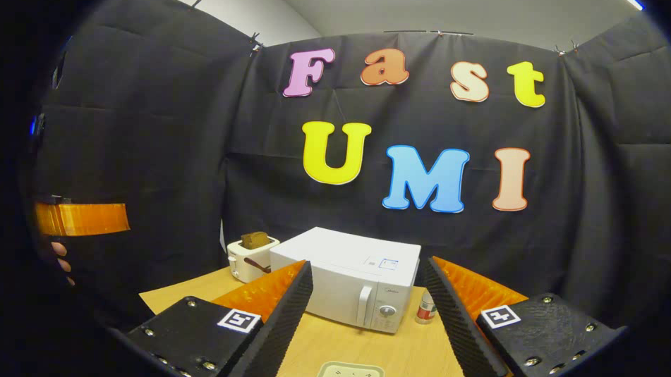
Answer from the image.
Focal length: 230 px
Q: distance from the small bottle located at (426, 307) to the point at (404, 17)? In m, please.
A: approx. 3.19 m
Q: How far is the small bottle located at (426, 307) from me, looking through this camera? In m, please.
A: approx. 0.53 m
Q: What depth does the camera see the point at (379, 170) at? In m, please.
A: approx. 0.94 m
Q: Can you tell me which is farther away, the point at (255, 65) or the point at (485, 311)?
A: the point at (255, 65)
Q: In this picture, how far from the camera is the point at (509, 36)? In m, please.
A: approx. 1.61 m
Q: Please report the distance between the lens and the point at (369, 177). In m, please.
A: approx. 0.96 m
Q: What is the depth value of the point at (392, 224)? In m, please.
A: approx. 0.92 m
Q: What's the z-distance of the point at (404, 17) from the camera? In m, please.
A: approx. 1.93 m
